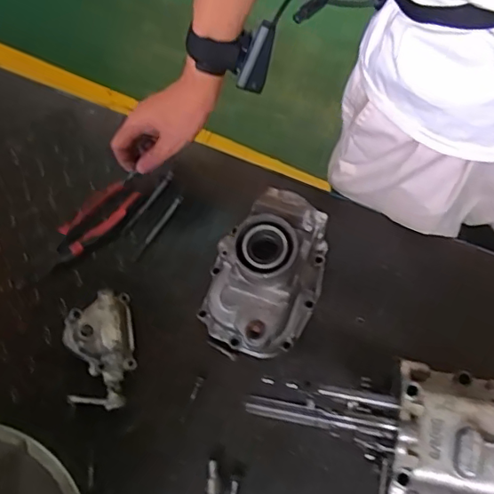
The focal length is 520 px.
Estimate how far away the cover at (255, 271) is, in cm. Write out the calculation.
Opposite edges: (281, 188), (232, 358)
True size across the line of sight ≈ 19.7 cm
Apparent size = √((281 − 232)² + (358 − 188)²) = 177 px
Distance = focal length × true size ÷ apparent size = 520 × 19.7 ÷ 177 = 57.9 cm
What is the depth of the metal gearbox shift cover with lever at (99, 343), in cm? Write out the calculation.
Opposite edges: (100, 290), (112, 410)
True size across the line of sight ≈ 13.9 cm
Apparent size = √((112 − 100)² + (410 − 290)²) = 121 px
Distance = focal length × true size ÷ apparent size = 520 × 13.9 ÷ 121 = 59.7 cm
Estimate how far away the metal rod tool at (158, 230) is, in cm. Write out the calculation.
Opposite edges: (181, 197), (134, 260)
True size across the line of sight ≈ 10.1 cm
Apparent size = √((181 − 134)² + (260 − 197)²) = 79 px
Distance = focal length × true size ÷ apparent size = 520 × 10.1 ÷ 79 = 66.5 cm
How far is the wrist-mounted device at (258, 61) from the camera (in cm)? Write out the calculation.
Opposite edges: (269, 21), (246, 90)
True size across the line of sight ≈ 7.6 cm
Apparent size = √((269 − 246)² + (90 − 21)²) = 73 px
Distance = focal length × true size ÷ apparent size = 520 × 7.6 ÷ 73 = 54.1 cm
